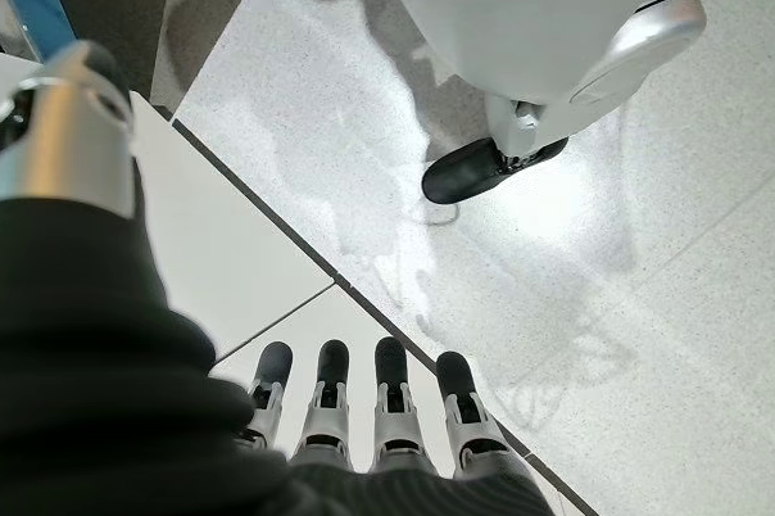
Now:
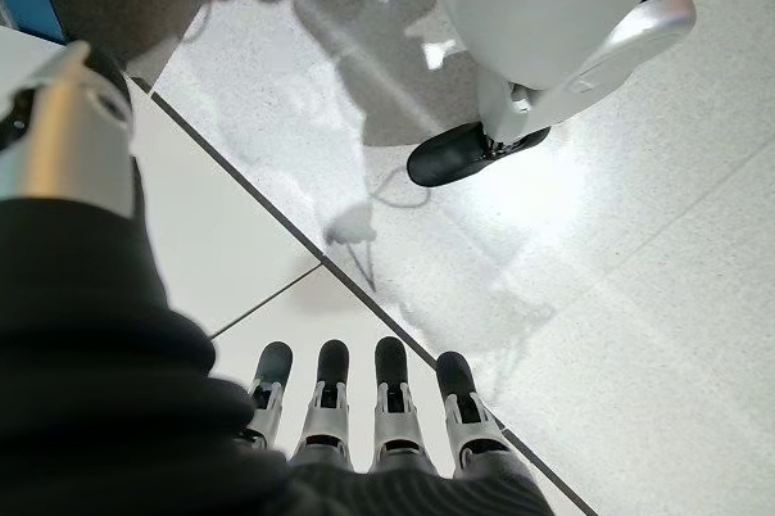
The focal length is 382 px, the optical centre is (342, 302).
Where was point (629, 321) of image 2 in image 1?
[660, 340]
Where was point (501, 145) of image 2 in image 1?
[516, 159]
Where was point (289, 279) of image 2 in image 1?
[303, 297]
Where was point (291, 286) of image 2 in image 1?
[306, 305]
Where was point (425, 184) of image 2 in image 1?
[439, 200]
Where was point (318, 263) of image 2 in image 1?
[332, 282]
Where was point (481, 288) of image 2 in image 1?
[501, 305]
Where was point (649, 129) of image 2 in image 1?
[674, 139]
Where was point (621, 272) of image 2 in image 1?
[650, 288]
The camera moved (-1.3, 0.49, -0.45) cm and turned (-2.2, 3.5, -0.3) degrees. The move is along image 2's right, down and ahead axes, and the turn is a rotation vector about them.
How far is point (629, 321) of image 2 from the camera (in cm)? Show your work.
In image 1: (660, 340)
Lens distortion: small
Without the rotation = (660, 340) rotated by (2.2, -3.5, 0.3) degrees = (621, 325)
Disparity in x = 621 − 629 = -8 px, too small to triangulate
Estimated depth ≈ 54.9 cm
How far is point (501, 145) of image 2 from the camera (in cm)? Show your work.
In image 1: (516, 159)
Lens distortion: small
Without the rotation = (516, 159) rotated by (2.2, -3.5, 0.3) degrees = (492, 147)
Disparity in x = 492 − 501 = -9 px, too small to triangulate
Estimated depth ≈ 46.4 cm
